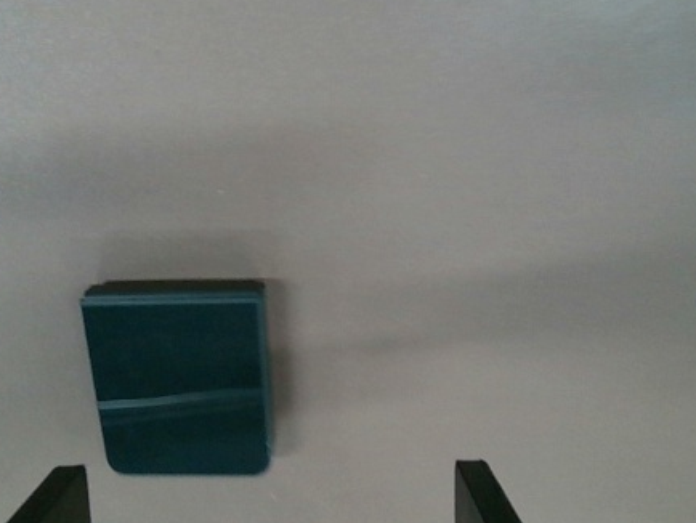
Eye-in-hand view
From where the picture was taken, the phone at [182, 379] is about 9.4 inches away.
Pixel [408, 138] sits 9.0 inches from the camera.
The distance between the lens and pixel [348, 66] is 8.7 inches.
Judging by eye, pixel [462, 324] is 9.9 inches from the camera.
Pixel [688, 384] sits 10.2 inches from the camera.
distance from the phone at [182, 379] to pixel [688, 384] is roughly 8.0 inches
The scene depth at pixel [105, 284] is 9.6 inches.
The estimated depth of pixel [286, 417] from the camera is 10.5 inches.
